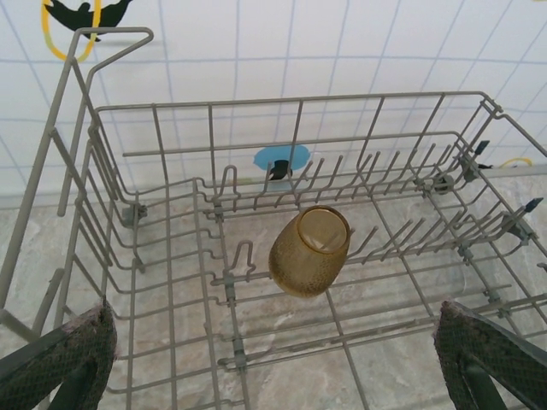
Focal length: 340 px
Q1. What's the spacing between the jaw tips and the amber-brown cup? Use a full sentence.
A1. The amber-brown cup sits 204 mm from the gripper's fingertips.

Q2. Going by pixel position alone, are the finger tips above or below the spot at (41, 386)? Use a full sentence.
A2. In the frame, the finger tips are above the spot at (41, 386).

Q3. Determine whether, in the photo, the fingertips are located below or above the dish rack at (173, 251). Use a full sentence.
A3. The fingertips appear below the dish rack at (173, 251) in the photo.

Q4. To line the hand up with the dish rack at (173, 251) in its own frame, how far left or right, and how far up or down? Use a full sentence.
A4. In the tool frame, pointing the fingers straight at the dish rack at (173, 251) calls for a shift of 131 mm to the left and 180 mm down.

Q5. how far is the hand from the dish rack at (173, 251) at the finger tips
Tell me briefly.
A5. Distance from the fingertips to the dish rack: 367 mm.

